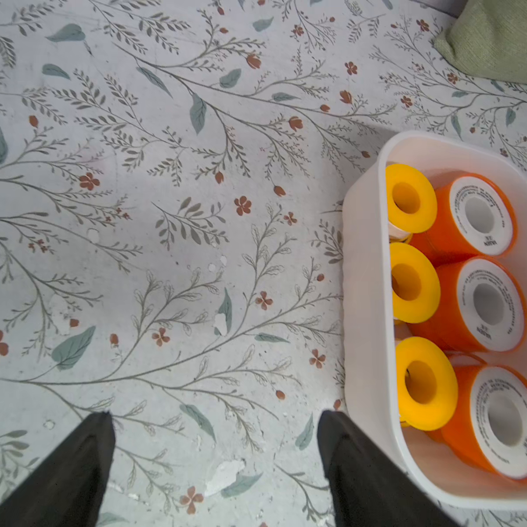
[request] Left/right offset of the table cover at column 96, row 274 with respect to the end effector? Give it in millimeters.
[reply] Left by 93 millimeters.
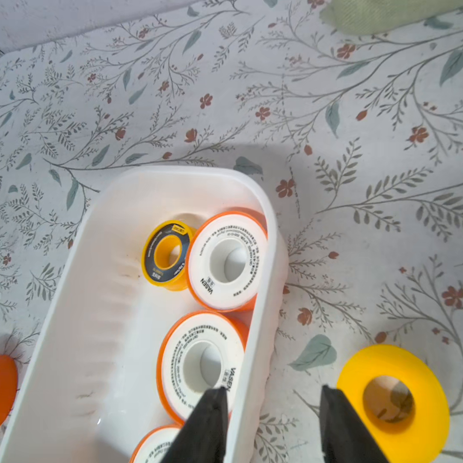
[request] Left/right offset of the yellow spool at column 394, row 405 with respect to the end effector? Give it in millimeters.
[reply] Right by 75 millimeters.
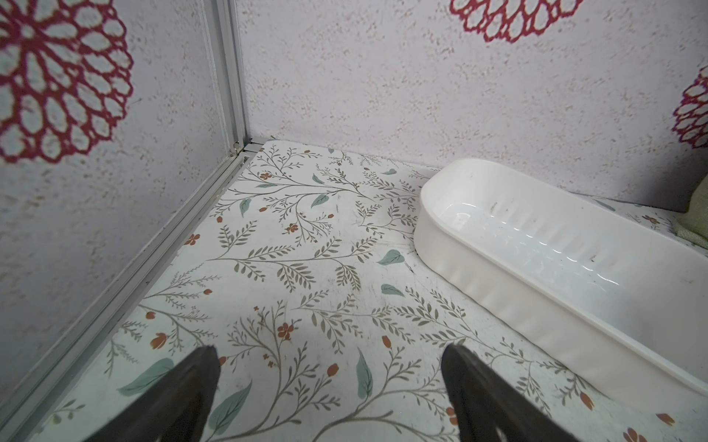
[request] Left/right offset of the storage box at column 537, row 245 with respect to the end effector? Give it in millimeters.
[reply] Right by 244 millimeters.
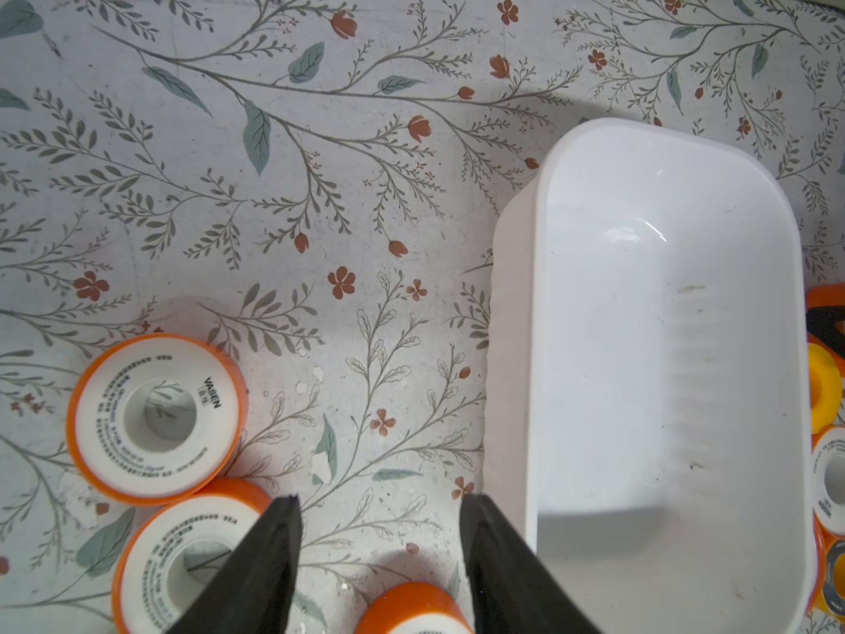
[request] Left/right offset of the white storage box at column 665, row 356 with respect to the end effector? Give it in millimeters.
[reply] Right by 182 millimeters.
